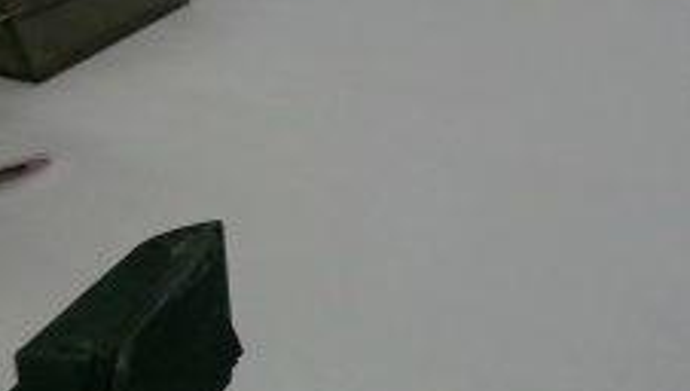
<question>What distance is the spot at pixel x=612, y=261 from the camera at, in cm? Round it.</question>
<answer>approximately 22 centimetres</answer>
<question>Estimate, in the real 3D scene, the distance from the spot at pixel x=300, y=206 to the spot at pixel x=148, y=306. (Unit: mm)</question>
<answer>approximately 195 millimetres</answer>
